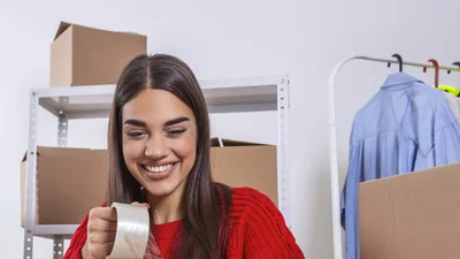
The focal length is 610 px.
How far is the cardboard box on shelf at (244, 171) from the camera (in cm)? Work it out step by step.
Edges: (212, 171), (277, 171)
True size ≈ 18.3 cm
Size in the image = 277 - 212 = 65 px
Distance = focal length · true size / size in the image = 610 · 18.3 / 65 = 171.7 cm
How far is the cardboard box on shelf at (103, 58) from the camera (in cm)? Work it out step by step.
Edges: (49, 52), (146, 52)
True size ≈ 30.8 cm
Size in the image = 146 - 49 = 97 px
Distance = focal length · true size / size in the image = 610 · 30.8 / 97 = 193.7 cm
